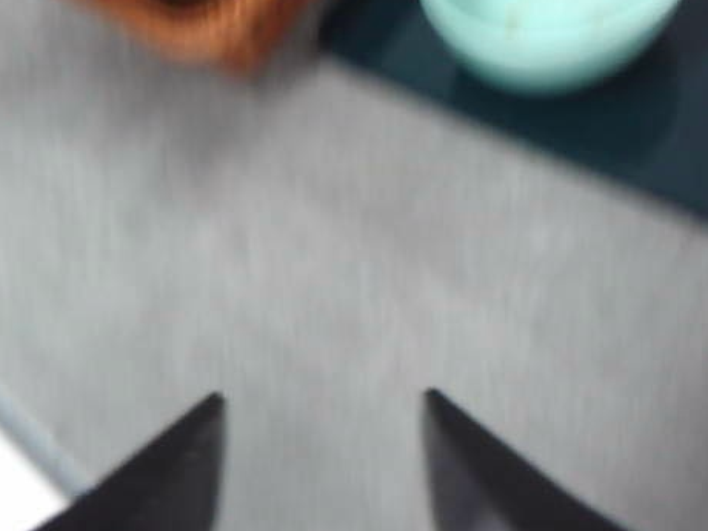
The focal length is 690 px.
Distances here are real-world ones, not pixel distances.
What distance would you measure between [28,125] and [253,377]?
0.247 meters

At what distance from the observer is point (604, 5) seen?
35.3 cm

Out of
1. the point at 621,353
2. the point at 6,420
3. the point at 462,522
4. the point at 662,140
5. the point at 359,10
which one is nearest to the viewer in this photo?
the point at 462,522

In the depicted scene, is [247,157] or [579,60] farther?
[247,157]

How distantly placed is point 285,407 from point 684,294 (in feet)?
0.586

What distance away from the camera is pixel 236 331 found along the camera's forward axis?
34.4 centimetres

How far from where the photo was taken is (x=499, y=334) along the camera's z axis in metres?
0.310

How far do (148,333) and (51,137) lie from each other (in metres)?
0.164

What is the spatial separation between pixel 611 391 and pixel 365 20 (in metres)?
0.242

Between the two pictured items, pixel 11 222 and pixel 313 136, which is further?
pixel 11 222

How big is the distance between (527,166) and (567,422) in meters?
0.122

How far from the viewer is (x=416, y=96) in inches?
14.45

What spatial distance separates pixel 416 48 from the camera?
0.381 m

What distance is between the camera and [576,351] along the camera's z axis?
29.9cm

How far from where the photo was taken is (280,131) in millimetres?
387

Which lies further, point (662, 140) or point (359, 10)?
point (359, 10)

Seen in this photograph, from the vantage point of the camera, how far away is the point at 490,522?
0.087m

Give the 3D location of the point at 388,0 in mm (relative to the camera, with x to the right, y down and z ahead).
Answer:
(20, -154, 401)

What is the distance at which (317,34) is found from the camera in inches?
16.03

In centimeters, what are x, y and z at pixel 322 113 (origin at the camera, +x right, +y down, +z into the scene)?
(-1.8, -8.5, 38.4)

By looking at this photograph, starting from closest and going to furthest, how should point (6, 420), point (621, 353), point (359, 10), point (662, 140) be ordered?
1. point (621, 353)
2. point (662, 140)
3. point (6, 420)
4. point (359, 10)

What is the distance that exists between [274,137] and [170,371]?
14.0 cm

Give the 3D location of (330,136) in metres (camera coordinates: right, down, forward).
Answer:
(-0.013, -0.071, 0.377)
